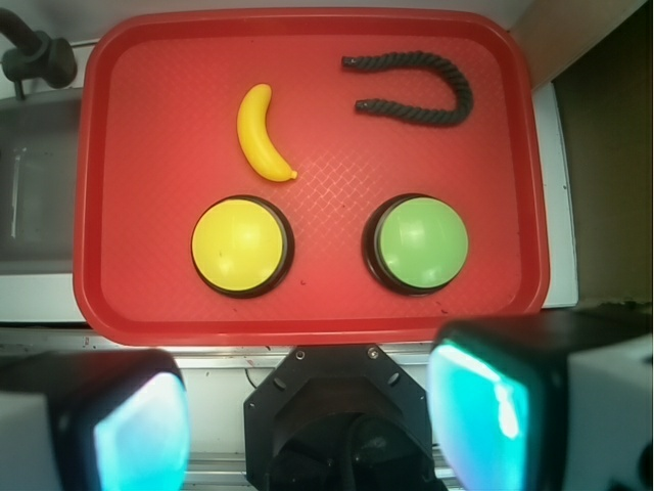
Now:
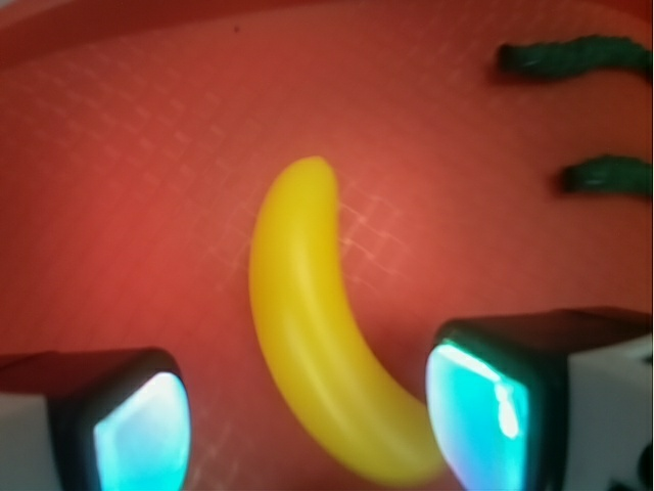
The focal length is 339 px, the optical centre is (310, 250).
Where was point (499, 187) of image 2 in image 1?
[332, 108]
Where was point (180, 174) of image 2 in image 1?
[220, 87]
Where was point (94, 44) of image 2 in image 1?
[198, 38]
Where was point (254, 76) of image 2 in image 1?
[252, 58]
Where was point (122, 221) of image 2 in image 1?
[198, 99]
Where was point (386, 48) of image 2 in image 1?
[302, 54]
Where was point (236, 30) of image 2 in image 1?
[249, 41]
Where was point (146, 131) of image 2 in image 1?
[212, 71]
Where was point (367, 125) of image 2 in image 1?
[288, 80]
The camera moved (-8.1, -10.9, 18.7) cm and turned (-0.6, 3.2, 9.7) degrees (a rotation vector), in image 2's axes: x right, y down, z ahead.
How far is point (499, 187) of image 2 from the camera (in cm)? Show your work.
Match in image 1: (332, 108)
Lens distortion: small
With the camera's turn undone = (332, 108) rotated by (0.6, -3.2, -9.7) degrees = (289, 104)
Shift in x = 289 - 499 = -210 px
Pixels from centre = 289 - 310 = -21 px
Depth = (focal length * move right - pixels from centre * move ahead) / shift = (339 * (-8.1) - (-21) * 18.7) / (-210) = (-2745.9 - (-392.7)) / (-210) = -2353.2 / (-210) = 11.2 cm
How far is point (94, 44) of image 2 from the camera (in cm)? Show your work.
Match in image 1: (198, 38)
Lens distortion: too large to triangulate
Estimated depth: about 10.5 cm
